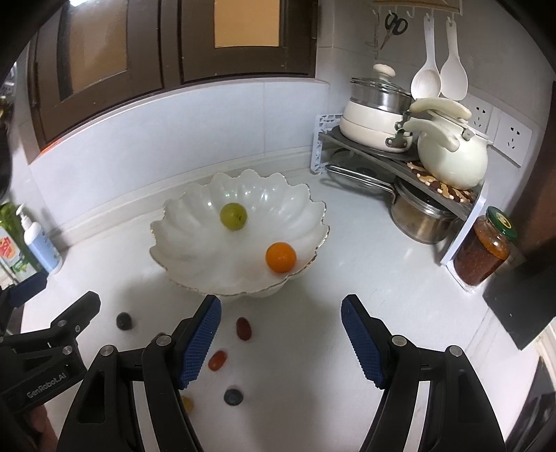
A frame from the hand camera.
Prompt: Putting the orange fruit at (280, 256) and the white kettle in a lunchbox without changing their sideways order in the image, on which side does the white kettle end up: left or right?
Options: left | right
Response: right

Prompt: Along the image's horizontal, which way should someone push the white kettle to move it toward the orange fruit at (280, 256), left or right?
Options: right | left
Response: left

